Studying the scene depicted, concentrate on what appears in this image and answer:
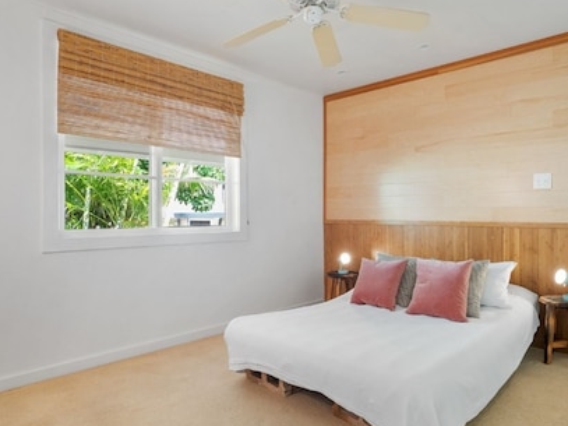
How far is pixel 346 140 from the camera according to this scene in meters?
4.92

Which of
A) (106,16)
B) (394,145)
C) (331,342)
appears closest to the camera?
(331,342)

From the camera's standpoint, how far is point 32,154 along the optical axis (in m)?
3.05

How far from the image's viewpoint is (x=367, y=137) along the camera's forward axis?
4696 millimetres

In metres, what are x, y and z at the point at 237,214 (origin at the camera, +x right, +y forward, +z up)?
(-0.45, 4.30, -0.02)

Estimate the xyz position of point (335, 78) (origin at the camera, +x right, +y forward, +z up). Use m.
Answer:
(0.56, 4.50, 1.42)

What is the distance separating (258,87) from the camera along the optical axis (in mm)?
4471

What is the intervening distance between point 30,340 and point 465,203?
369cm

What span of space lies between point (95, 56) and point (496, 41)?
3177 millimetres

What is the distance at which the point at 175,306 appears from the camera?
3.80m

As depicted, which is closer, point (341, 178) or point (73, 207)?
point (73, 207)

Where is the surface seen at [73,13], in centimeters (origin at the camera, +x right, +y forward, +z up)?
(-150, 316, 143)

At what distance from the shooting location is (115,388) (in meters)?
2.90

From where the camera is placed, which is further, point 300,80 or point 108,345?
point 300,80

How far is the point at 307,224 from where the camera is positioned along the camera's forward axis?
4991 mm

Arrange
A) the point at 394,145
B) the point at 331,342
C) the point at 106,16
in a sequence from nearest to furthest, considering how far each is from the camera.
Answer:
the point at 331,342 < the point at 106,16 < the point at 394,145

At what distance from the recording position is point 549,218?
3.40m

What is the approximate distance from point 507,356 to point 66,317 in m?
3.03

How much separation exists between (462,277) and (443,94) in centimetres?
191

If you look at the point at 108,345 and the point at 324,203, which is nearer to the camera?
the point at 108,345

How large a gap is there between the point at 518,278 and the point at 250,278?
8.25 ft

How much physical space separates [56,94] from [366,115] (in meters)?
3.00

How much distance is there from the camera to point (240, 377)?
301 cm
